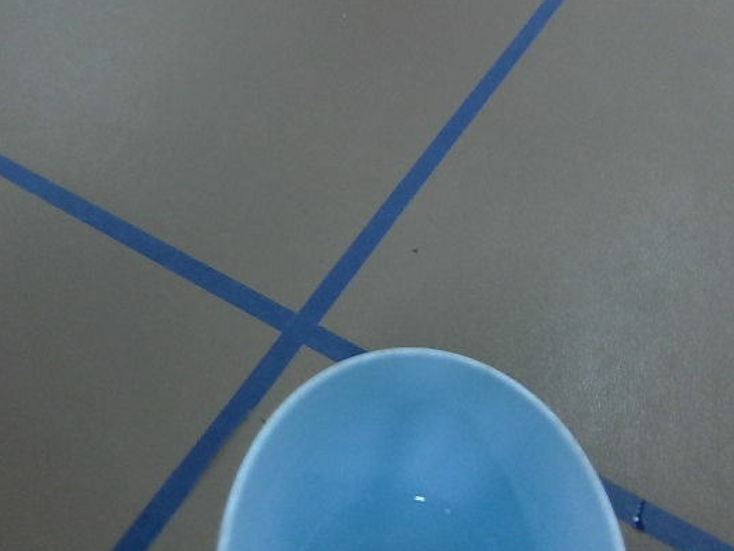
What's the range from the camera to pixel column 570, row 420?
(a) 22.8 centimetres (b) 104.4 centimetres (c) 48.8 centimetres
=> a
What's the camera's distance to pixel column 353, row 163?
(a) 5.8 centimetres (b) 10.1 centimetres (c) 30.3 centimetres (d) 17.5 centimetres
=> c
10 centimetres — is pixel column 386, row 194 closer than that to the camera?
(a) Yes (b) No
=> b
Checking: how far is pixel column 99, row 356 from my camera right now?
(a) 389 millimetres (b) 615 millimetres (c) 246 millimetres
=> c
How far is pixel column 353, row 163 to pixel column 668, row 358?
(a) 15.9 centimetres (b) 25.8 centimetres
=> a
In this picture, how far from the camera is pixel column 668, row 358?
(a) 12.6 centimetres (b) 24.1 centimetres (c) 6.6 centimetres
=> b
